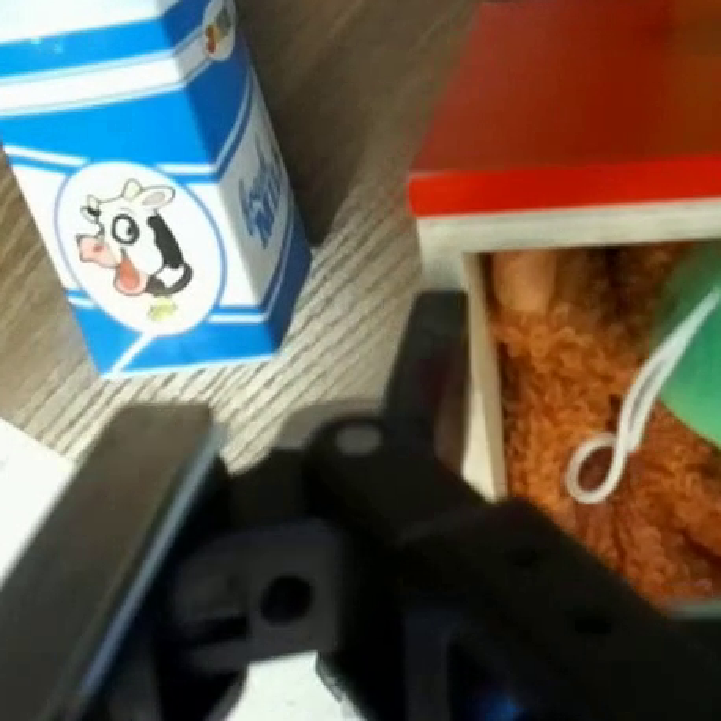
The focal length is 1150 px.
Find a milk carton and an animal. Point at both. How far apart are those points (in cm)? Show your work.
Milk carton: pixel (101, 36), depth ≈ 20.4 cm
Animal: pixel (136, 246), depth ≈ 22.4 cm
Offset across the image ≈ 3.7 cm
Depth offset = 22.4 − 20.4 = 2.0 cm
Distance = √(offset across the image² + depth offset²) = √(3.7² + 2.0²) = 4.2 cm
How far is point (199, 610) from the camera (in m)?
0.10
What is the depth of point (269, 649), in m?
0.11
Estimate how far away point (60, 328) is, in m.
0.29
